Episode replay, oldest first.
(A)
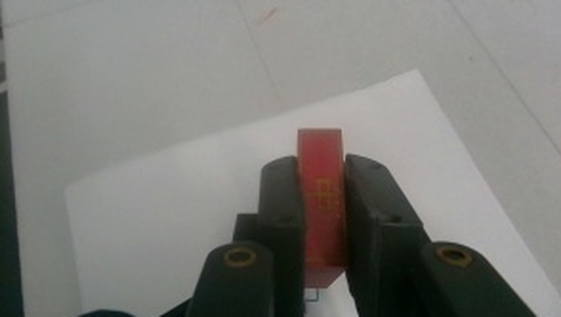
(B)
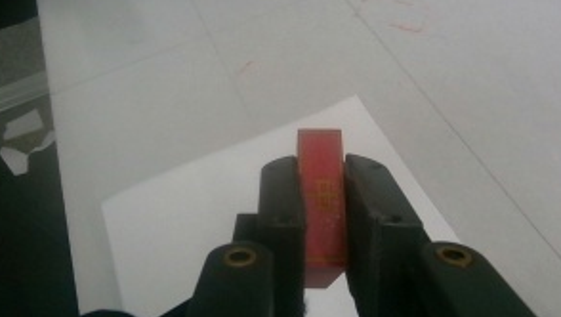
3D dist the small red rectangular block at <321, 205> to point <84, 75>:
22.5 centimetres.
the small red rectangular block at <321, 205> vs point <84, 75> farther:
Point <84, 75>.
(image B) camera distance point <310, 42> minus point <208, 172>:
4.4 centimetres.
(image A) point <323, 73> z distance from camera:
17.6 centimetres.
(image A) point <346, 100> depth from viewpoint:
16.8 centimetres.
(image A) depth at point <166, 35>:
18.8 centimetres.
